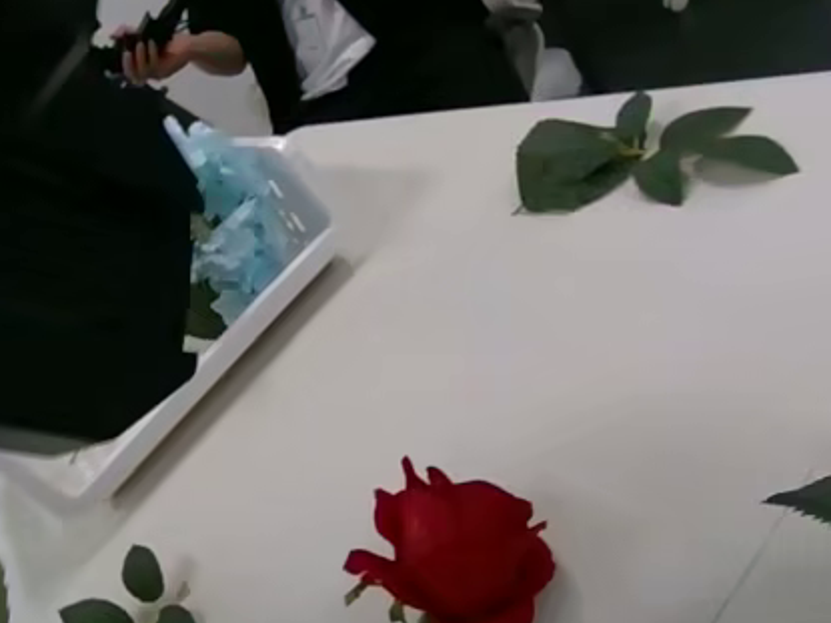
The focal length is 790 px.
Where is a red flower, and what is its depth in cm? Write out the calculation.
Location: (469, 561)
Edges: (375, 520), (538, 592)
Size in the image = sqrt((538 - 375)**2 + (592 - 520)**2) = 178 px
True size ~ 8.0 cm
Depth = focal length * true size / size in the image = 790 * 8.0 / 178 = 35.5 cm
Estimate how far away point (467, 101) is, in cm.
140.5
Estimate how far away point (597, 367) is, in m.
0.44
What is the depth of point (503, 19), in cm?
148.3
